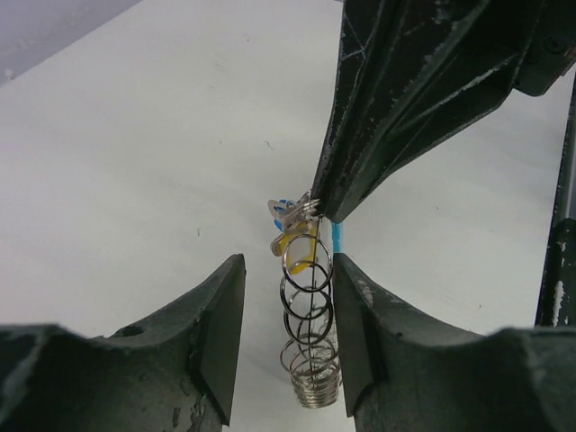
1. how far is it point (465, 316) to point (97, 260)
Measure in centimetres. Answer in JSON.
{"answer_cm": 33.7}
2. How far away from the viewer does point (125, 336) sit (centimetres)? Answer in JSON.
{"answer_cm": 6.9}
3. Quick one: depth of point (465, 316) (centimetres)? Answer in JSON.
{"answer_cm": 29.8}
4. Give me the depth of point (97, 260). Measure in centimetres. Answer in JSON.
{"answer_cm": 33.0}
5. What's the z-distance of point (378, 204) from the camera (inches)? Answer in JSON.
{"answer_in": 14.4}
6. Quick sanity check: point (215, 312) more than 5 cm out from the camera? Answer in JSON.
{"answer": true}
